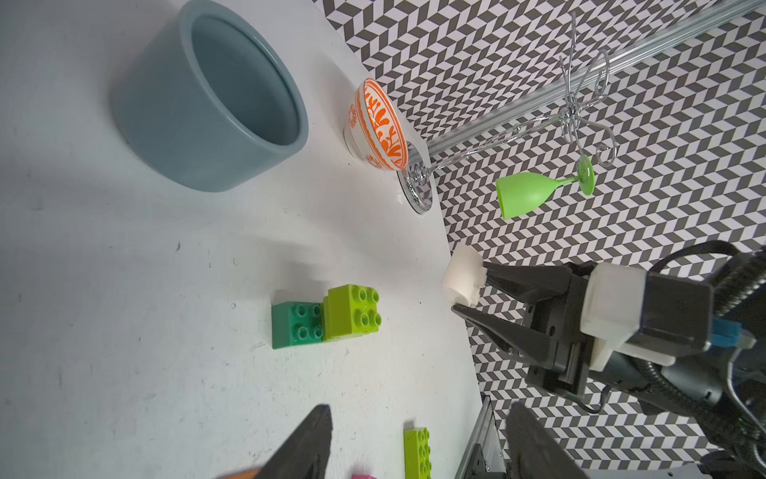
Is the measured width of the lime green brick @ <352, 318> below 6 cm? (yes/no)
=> yes
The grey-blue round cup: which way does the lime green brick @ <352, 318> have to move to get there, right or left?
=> left
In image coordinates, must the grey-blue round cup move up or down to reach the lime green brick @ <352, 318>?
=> down
